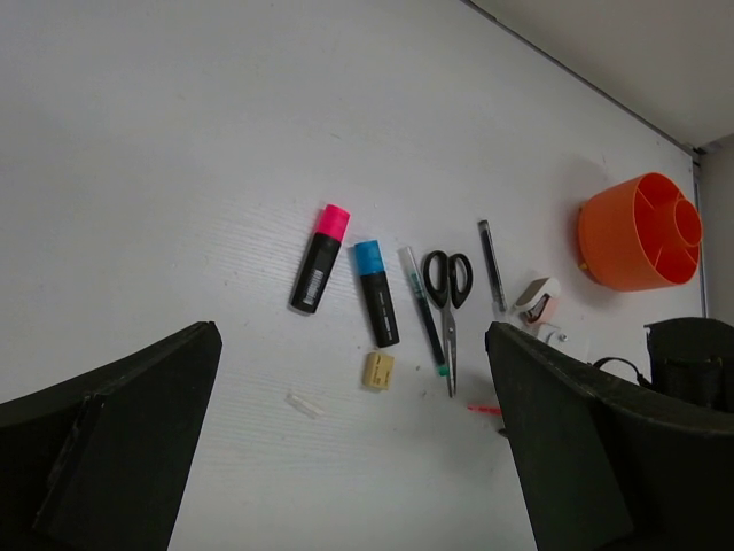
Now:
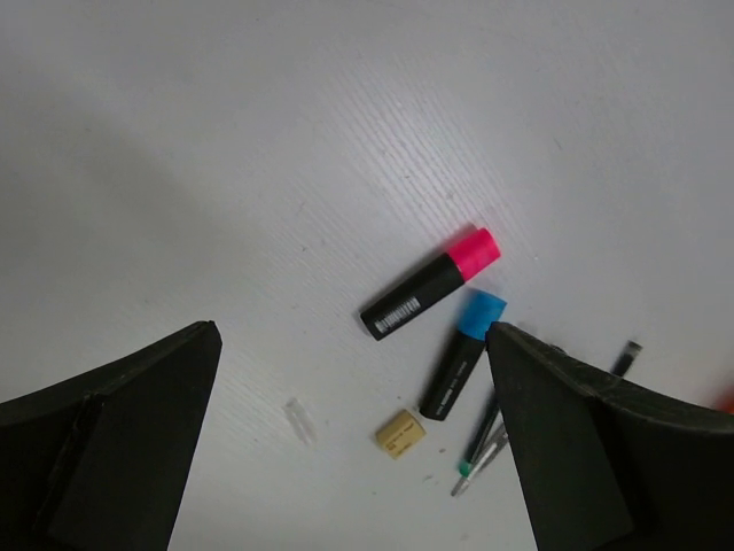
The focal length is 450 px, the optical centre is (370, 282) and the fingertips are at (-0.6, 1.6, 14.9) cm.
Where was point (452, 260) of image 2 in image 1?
[324, 233]
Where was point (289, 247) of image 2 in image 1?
[216, 288]
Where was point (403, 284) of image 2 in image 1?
[303, 267]
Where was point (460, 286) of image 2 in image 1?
[340, 247]
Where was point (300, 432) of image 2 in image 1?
[309, 410]
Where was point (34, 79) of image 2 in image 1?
out of view
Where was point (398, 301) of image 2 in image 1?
[307, 278]
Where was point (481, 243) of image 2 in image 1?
[334, 215]
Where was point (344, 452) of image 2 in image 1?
[350, 409]
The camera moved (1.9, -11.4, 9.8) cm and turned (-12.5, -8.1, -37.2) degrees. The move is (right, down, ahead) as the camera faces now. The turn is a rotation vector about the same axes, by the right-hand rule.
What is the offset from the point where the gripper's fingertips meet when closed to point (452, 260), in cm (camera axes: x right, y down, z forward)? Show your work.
Match in image 1: (324, 233)
Lens distortion: small
With the camera's turn undone = (324, 233) rotated by (12.5, 8.1, 37.2) degrees = (456, 138)
Disparity in y = 138 − 260 = -122 px
Pixels from centre = 138 − 282 = -144 px
Depth = (focal length × move down − pixels from centre × move ahead) ÷ disparity = (450 × (-11.4) − (-144) × 9.8) ÷ (-122) = (-5130 − (-1411.2)) ÷ (-122) = -3718.8 ÷ (-122) = 30.5 cm
Right of the camera = (x − centre x) × depth ÷ focal length = (452 − 370) × 30.5 ÷ 450 = 5.6 cm
Down from the camera = (y − centre y) × depth ÷ focal length = (260 − 282) × 30.5 ÷ 450 = -1.5 cm
Offset = (right, down, depth) − fingertips = (5.6, -1.5, 30.5) − (-0.6, 1.6, 14.9) = (6.2, -3.1, 15.6) cm
Is that point where the fingertips would close? no
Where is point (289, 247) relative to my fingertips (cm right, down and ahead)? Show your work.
Match in image 1: (216, 288)
Lens distortion: small
With the camera's turn undone = (216, 288) rotated by (12.5, 8.1, 37.2) degrees = (334, 121)
Disparity in y = 121 − 247 = -126 px
Pixels from centre = 121 − 282 = -161 px
Depth = (focal length × move down − pixels from centre × move ahead) ÷ disparity = (450 × (-11.4) − (-161) × 9.8) ÷ (-126) = (-5130 − (-1577.8)) ÷ (-126) = -3552.2 ÷ (-126) = 28.2 cm
Right of the camera = (x − centre x) × depth ÷ focal length = (289 − 370) × 28.2 ÷ 450 = -5.1 cm
Down from the camera = (y − centre y) × depth ÷ focal length = (247 − 282) × 28.2 ÷ 450 = -2.2 cm
Offset = (right, down, depth) − fingertips = (-5.1, -2.2, 28.2) − (-0.6, 1.6, 14.9) = (-4.5, -3.8, 13.3) cm
Is that point where the fingertips would close? no
